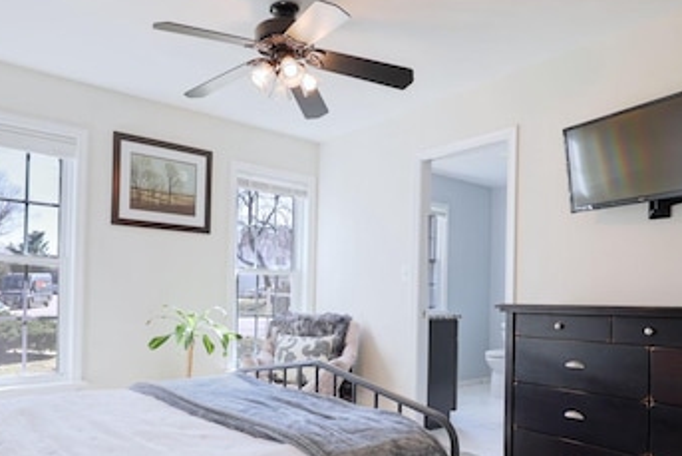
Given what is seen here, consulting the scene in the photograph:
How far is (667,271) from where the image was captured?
2.75m

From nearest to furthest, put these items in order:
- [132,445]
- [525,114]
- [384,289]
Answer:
[132,445] → [525,114] → [384,289]

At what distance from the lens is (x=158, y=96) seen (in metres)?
4.02

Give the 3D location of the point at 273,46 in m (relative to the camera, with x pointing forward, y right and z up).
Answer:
(2.59, -0.32, 0.82)

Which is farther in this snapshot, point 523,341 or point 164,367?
point 164,367

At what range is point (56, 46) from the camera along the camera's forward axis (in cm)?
324

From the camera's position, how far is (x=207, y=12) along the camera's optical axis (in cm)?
286

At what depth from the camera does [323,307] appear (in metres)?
4.81

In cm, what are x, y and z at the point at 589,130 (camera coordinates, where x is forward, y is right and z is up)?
(288, 127, 48)

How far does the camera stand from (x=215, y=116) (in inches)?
174

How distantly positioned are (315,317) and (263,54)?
91.5 inches

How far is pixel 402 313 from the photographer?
409 centimetres

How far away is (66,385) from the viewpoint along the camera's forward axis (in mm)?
3424

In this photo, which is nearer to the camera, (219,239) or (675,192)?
(675,192)

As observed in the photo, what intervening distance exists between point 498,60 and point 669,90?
0.96 m

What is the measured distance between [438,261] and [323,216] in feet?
6.63

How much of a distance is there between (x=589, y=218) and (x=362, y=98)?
5.86ft

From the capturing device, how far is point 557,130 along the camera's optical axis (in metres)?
3.30

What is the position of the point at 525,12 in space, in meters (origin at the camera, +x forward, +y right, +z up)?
(2.90, 0.93, 1.06)

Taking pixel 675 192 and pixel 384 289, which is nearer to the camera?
pixel 675 192

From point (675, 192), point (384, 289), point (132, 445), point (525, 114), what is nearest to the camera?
point (132, 445)

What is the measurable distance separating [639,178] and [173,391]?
240 cm

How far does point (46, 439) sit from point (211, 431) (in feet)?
1.67
